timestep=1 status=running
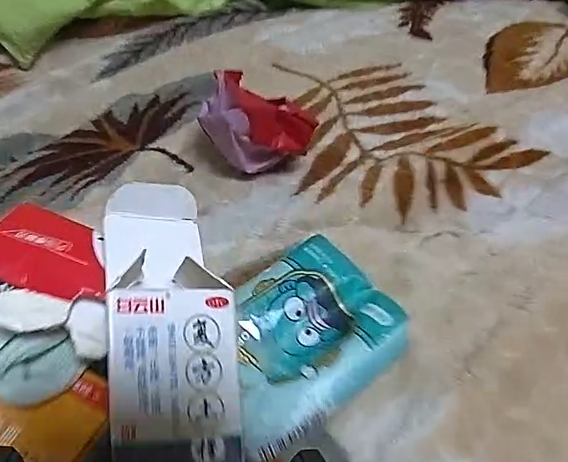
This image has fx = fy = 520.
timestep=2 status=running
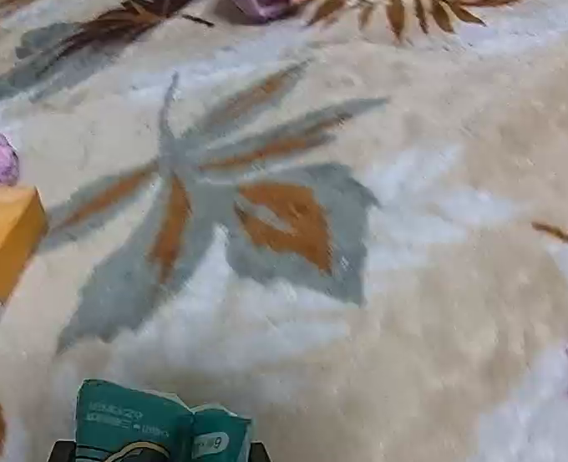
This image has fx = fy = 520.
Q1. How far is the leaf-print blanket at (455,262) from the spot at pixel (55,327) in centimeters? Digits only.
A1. 14.6

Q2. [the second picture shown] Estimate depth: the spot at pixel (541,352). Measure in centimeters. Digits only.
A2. 14.3

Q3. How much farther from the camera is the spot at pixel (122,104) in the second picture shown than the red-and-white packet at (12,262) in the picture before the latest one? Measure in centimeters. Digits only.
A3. 10.8

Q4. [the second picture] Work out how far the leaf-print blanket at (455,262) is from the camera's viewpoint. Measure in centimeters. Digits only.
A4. 16.9

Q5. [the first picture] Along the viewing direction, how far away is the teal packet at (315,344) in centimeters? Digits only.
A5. 17.1

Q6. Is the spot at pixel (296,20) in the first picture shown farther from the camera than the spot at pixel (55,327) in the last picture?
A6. Yes

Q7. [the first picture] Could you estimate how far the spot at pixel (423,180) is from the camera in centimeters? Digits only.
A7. 24.8

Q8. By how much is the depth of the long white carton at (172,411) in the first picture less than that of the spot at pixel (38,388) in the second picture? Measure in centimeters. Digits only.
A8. 4.8

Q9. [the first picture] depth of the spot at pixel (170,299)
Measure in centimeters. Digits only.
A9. 11.9

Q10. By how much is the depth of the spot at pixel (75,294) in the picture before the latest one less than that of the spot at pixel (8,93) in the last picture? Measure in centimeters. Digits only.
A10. 13.8

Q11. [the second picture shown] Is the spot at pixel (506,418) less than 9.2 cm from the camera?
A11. No

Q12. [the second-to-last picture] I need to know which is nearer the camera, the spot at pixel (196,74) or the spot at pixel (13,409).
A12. spot at pixel (13,409)

